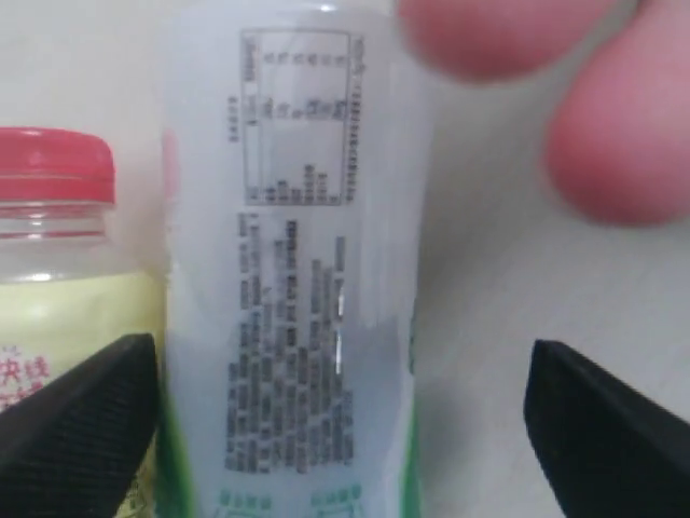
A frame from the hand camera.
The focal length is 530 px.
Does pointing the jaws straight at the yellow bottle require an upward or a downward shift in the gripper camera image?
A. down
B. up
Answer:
B
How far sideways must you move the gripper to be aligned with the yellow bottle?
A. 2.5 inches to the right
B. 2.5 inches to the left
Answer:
B
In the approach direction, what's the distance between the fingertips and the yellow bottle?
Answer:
0.4 inches
